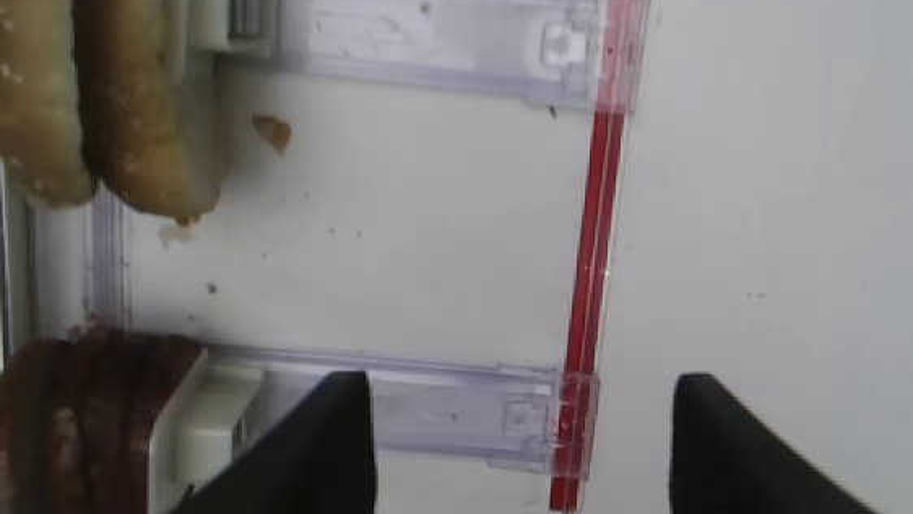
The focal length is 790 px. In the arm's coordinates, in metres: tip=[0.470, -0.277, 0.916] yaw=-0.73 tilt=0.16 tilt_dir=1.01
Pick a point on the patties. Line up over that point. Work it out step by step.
Patties: at (73, 438)
Going straight down, the gripper lands at: (532, 213)
Offset right in the image ~ -0.126 m
Offset up in the image ~ -0.052 m
Image right, in the arm's axes = (cos(yaw), sin(yaw)) = (cos(-0.73), sin(-0.73)) = (0.745, -0.667)
Image up, in the arm's axes = (-sin(yaw), cos(yaw)) = (0.667, 0.745)
Move = offset right * image right + offset up * image up = -0.126 * (0.745, -0.667) + (-0.052) * (0.667, 0.745) = (-0.129, 0.045) m
Target = tip + move = (0.470, -0.277) + (-0.129, 0.045) = (0.341, -0.232) m
Length of the move = sqrt((-0.129)**2 + 0.045**2) = 0.137 m
Lined up already (within 0.02 m)? 0.137 >= 0.02, so no
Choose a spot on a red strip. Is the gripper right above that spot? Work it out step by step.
Red strip: at (601, 192)
Going straight down, the gripper lands at: (532, 213)
Offset right in the image ~ 0.024 m
Offset up in the image ~ 0.008 m
Image right, in the arm's axes = (cos(yaw), sin(yaw)) = (cos(-0.73), sin(-0.73)) = (0.745, -0.667)
Image up, in the arm's axes = (-sin(yaw), cos(yaw)) = (0.667, 0.745)
Move = offset right * image right + offset up * image up = 0.024 * (0.745, -0.667) + 0.008 * (0.667, 0.745) = (0.023, -0.010) m
Target = tip + move = (0.470, -0.277) + (0.023, -0.010) = (0.493, -0.287) m
Length of the move = sqrt(0.023**2 + (-0.010)**2) = 0.025 m
Lined up (within 0.02 m)? 0.025 >= 0.02, so no
